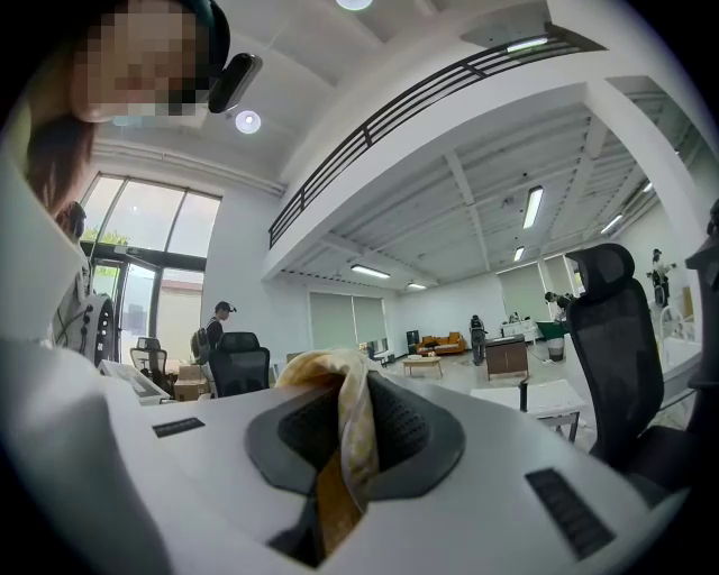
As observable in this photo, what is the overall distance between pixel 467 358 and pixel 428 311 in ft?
7.378

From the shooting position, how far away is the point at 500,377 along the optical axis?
2533 mm

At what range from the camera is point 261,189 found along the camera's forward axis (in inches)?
145.03

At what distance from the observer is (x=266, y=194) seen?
151.56 inches

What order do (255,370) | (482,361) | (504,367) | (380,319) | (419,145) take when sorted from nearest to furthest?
(419,145) < (255,370) < (504,367) < (482,361) < (380,319)

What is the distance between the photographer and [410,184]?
1781mm

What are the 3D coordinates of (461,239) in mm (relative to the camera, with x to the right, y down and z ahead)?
(2122, -1026, 3188)

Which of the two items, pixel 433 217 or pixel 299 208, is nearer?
pixel 433 217

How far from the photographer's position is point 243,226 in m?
3.281

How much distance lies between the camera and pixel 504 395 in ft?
2.674

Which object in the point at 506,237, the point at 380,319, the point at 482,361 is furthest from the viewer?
the point at 380,319

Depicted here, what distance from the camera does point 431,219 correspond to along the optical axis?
2.486 meters

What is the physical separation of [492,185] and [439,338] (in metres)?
5.355

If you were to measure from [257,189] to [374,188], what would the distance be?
152.04 inches

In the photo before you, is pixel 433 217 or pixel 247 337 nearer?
pixel 247 337

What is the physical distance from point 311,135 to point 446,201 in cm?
292.1

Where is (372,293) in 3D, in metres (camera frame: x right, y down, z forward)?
(0.454, 0.188, 6.171)

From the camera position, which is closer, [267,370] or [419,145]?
[419,145]

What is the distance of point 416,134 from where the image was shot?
1097mm

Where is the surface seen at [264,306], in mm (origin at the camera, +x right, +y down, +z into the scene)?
(-2048, 376, 3360)

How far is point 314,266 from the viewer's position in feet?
12.630

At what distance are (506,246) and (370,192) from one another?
13.799ft

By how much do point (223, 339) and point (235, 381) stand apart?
14.17 inches
